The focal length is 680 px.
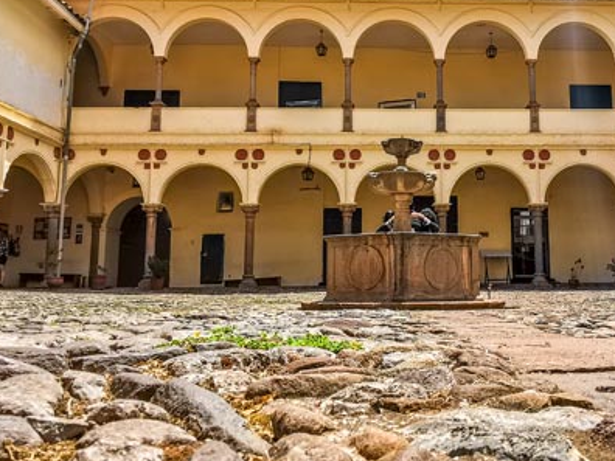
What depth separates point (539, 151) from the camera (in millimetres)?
15601

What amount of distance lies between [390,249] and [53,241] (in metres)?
10.6

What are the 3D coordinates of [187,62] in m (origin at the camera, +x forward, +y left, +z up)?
(19.07, 3.20, 4.65)

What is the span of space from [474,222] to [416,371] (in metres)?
15.6

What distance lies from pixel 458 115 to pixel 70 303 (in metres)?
10.1

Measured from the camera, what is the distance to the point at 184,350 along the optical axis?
3512mm

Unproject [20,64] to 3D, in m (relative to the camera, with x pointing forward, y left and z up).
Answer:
(15.32, 5.98, 3.59)

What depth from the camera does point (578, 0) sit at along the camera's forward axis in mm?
15454

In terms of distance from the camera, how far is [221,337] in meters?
4.07

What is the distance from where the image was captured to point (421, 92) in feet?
60.6

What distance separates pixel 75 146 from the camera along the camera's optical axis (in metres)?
16.9

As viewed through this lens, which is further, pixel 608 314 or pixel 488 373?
pixel 608 314

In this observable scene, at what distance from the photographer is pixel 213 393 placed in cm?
228

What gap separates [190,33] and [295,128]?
4.48 metres

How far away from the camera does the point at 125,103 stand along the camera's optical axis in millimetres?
18862

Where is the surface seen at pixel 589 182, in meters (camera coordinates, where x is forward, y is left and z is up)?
(17.48, -7.68, 1.32)

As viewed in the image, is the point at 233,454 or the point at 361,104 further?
the point at 361,104

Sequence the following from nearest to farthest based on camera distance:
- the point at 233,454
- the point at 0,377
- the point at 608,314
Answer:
the point at 233,454 < the point at 0,377 < the point at 608,314

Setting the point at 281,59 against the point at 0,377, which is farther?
the point at 281,59

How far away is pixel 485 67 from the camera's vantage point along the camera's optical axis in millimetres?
18299

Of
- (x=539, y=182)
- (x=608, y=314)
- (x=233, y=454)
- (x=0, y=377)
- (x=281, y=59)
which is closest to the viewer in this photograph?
(x=233, y=454)

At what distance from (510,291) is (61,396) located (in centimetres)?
1241

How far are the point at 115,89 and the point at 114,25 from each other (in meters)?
1.85
